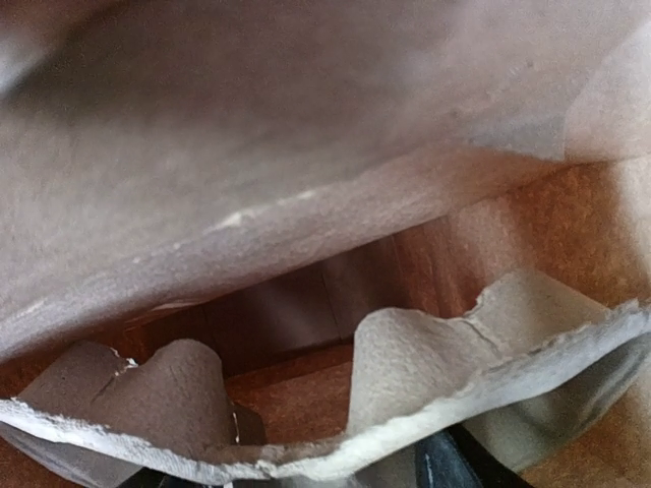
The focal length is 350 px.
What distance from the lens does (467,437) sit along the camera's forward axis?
0.07 metres

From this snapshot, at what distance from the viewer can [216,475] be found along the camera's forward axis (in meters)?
0.06

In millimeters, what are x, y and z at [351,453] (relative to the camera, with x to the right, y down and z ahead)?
(7, 41, 60)

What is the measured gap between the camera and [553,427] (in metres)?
0.09

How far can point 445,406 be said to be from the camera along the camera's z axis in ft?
0.20

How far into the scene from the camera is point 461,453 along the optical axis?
63 millimetres

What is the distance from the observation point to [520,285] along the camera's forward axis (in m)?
0.10

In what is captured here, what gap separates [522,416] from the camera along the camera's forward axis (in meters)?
0.09

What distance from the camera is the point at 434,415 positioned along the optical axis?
0.06 metres

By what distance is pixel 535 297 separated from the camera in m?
0.09
